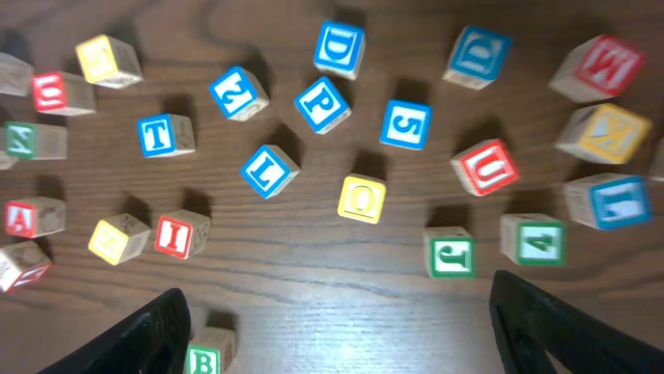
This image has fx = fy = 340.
1. Current distance from fingertips to the red-lettered block at (x=485, y=169)? Use a full sentence.
The distance separating the red-lettered block at (x=485, y=169) from the fingertips is 18 centimetres.
2. How far in the gripper's pointing direction does the blue-lettered cube at (x=324, y=108) lie beyond the fingertips? Use a full sentence.
Measured along the approach axis, the fingertips are short of the blue-lettered cube at (x=324, y=108) by 17 centimetres.
3. How far left/right must the TCP travel to sit in line with the green-marked cube at (x=448, y=240)? Use a full sentence.
The off-center distance of the green-marked cube at (x=448, y=240) from the gripper centerline is 8 centimetres to the right.
4. Approach-axis distance from fingertips to the green-marked cube at (x=448, y=240), please. Use a full sentence.
The along-axis distance from the fingertips to the green-marked cube at (x=448, y=240) works out to 13 centimetres.
5. Is the blue-lettered cube at (x=324, y=108) within 5 centimetres of the gripper's line of approach? Reply YES or NO.
YES
